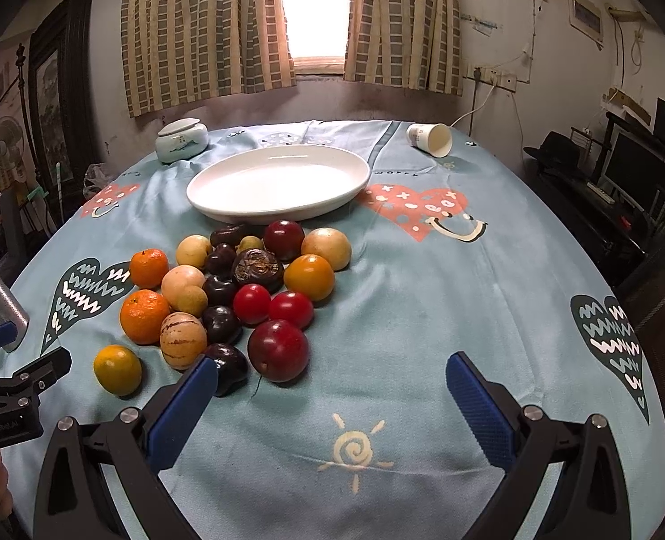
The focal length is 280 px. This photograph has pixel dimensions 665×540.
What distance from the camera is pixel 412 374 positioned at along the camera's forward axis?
17.5 cm

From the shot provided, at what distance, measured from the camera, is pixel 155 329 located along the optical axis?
18.0 cm

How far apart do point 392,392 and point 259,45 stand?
46.22 inches

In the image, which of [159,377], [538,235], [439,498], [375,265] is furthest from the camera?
[538,235]

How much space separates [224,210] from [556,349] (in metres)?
0.348

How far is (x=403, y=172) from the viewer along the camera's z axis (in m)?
0.423

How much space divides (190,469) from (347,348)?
139 mm

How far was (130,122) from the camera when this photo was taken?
41.10 inches

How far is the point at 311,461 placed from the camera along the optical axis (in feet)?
0.435

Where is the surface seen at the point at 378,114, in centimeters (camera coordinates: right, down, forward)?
(19.8, -67.7, 104.8)

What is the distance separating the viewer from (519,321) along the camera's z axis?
199mm

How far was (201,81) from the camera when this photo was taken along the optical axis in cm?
85.5

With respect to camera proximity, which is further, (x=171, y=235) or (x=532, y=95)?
(x=532, y=95)

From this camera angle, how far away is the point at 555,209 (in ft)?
2.788

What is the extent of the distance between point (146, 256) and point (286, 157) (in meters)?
0.303

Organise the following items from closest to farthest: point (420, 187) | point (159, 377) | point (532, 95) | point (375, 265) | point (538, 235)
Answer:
point (159, 377) → point (375, 265) → point (538, 235) → point (420, 187) → point (532, 95)

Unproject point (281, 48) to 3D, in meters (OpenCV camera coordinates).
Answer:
(-0.205, -0.891, 0.825)

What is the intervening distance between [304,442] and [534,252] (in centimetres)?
30.9

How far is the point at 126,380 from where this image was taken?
14.5 cm

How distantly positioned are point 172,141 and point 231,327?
54.1cm

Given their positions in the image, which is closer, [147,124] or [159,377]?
[159,377]

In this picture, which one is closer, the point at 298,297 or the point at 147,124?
the point at 298,297

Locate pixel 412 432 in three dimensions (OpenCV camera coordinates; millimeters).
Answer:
(50, 100, 144)
